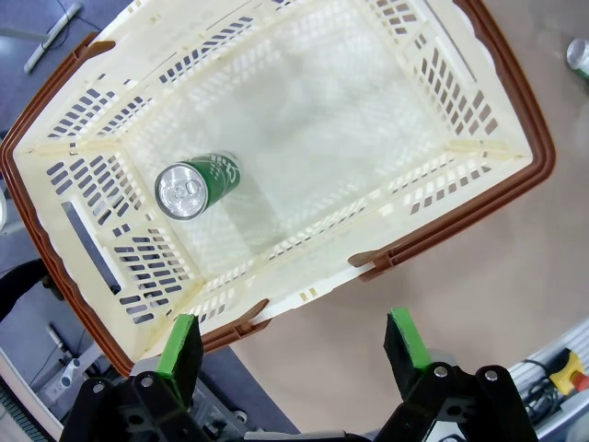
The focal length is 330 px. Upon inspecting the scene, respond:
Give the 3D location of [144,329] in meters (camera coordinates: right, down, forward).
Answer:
(-0.147, 0.100, 0.298)

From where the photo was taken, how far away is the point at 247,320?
22.7 cm

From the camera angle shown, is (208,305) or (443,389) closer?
(443,389)

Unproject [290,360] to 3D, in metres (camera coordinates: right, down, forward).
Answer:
(-0.004, 0.196, 0.468)

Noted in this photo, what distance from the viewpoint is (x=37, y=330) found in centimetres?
173.9

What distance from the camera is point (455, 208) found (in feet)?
0.615

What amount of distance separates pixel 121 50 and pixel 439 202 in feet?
0.896

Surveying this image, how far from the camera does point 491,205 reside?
179mm

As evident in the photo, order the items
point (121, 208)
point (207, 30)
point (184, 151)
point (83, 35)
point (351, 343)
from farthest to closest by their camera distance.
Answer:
point (83, 35), point (351, 343), point (184, 151), point (121, 208), point (207, 30)

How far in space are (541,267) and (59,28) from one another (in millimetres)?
2041

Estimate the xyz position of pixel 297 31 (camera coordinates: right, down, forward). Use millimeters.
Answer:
(6, -231, 348)

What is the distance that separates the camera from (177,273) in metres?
0.402

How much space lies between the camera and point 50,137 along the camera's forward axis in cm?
26.3

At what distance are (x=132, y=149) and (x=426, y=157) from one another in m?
0.379

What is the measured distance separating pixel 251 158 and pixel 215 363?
4.589ft

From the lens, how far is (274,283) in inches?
10.81

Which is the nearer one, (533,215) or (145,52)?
(145,52)

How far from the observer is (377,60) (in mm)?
345

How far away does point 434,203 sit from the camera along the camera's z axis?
22.2cm

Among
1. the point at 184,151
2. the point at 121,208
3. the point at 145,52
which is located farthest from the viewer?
the point at 184,151

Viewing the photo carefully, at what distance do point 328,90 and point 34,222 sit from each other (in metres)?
0.336

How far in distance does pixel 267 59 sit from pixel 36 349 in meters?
2.579
